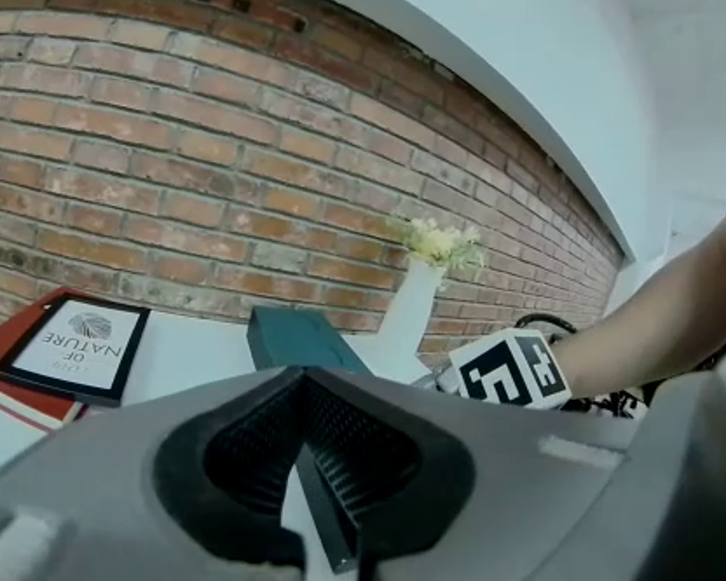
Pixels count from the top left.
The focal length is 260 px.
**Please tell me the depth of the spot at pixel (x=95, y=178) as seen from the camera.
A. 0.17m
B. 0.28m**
B. 0.28m

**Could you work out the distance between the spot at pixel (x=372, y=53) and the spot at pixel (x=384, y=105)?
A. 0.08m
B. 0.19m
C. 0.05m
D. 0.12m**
D. 0.12m

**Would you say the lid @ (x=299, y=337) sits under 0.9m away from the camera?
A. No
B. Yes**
B. Yes

